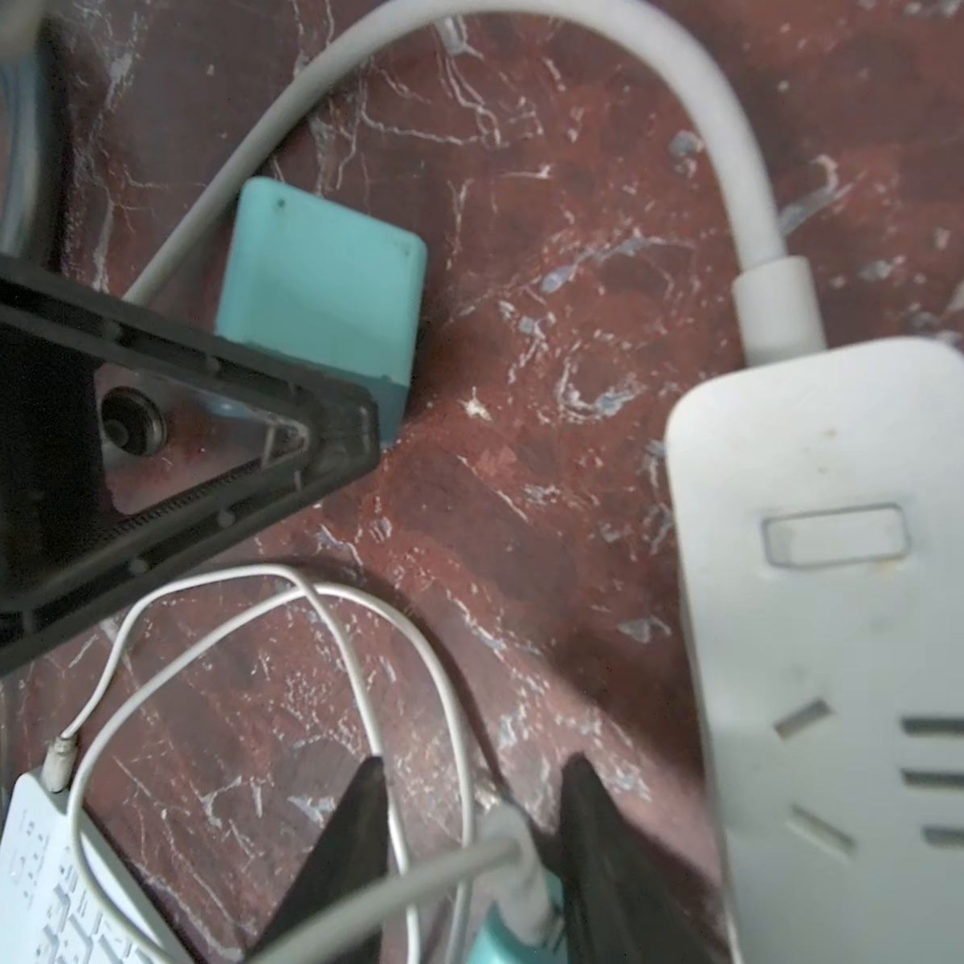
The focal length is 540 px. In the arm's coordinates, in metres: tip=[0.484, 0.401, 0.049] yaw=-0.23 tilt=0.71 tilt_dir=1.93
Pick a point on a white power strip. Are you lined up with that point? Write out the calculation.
White power strip: pixel (897, 808)
Where the gripper would land, going straight down: (529, 729)
Offset right in the picture ~ 0.061 m
Offset up in the picture ~ 0.007 m, after correcting for the viewing angle (in raw pixels, the point is below the landing spot)
Picture right, in the arm's axes = (cos(yaw), sin(yaw)) = (cos(-0.23), sin(-0.23)) = (0.974, -0.228)
Picture up, in the arm's axes = (-sin(yaw), cos(yaw)) = (0.228, 0.974)
Move = offset right * picture right + offset up * picture up = 0.061 * (0.974, -0.228) + 0.007 * (0.228, 0.974) = (0.061, -0.007) m
New position = tip + move = (0.484, 0.401) + (0.061, -0.007) = (0.545, 0.394) m
Distance to move = sqrt(0.061**2 + (-0.007)**2) = 0.061 m
Lined up (within 0.02 m)? 0.061 >= 0.02, so no
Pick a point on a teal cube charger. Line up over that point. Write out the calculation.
Teal cube charger: pixel (324, 272)
Where the gripper would land, going straight down: (529, 729)
Offset right in the picture ~ -0.037 m
Offset up in the picture ~ 0.094 m
Picture right, in the arm's axes = (cos(yaw), sin(yaw)) = (cos(-0.23), sin(-0.23)) = (0.974, -0.228)
Picture up, in the arm's axes = (-sin(yaw), cos(yaw)) = (0.228, 0.974)
Move = offset right * picture right + offset up * picture up = -0.037 * (0.974, -0.228) + 0.094 * (0.228, 0.974) = (-0.015, 0.100) m
New position = tip + move = (0.484, 0.401) + (-0.015, 0.100) = (0.469, 0.501) m
Distance to move = sqrt((-0.015)**2 + 0.100**2) = 0.101 m
Lined up before moving (within 0.02 m)? 0.101 >= 0.02, so no
